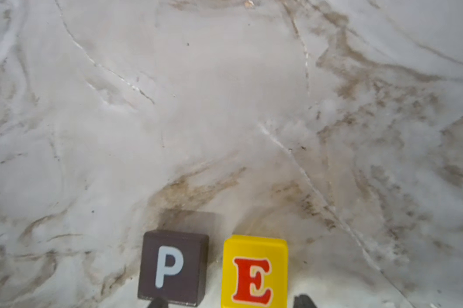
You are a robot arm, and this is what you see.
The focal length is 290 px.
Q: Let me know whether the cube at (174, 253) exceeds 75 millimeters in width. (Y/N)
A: N.
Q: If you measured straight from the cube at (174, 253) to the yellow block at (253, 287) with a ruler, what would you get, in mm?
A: The distance is about 40 millimeters.
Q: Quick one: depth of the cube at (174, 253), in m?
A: It's about 0.140 meters away.
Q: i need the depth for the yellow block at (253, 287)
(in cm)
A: Looks like 12.8 centimeters.
